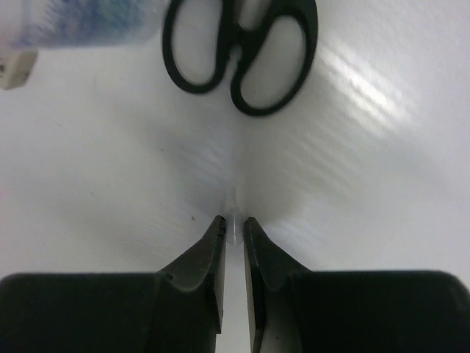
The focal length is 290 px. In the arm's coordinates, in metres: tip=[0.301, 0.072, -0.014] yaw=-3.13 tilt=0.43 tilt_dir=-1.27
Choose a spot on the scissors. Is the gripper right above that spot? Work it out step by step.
Scissors: pixel (302, 10)
Where the gripper would land: (234, 223)
Offset right in the image ≈ 0.026 m
Offset up in the image ≈ 0.095 m
Image right, in the arm's axes = (cos(yaw), sin(yaw)) = (cos(-3.13), sin(-3.13)) = (-1.000, -0.012)
Image up, in the arm's axes = (-sin(yaw), cos(yaw)) = (0.012, -1.000)
Move = offset right * image right + offset up * image up = 0.026 * (-1.000, -0.012) + 0.095 * (0.012, -1.000) = (-0.025, -0.095) m
Target = tip + move = (0.301, 0.072) + (-0.025, -0.095) = (0.276, -0.023) m
Distance to move = sqrt((-0.025)^2 + (-0.095)^2) = 0.098 m
Lined up (within 0.02 m)? 0.098 >= 0.02, so no
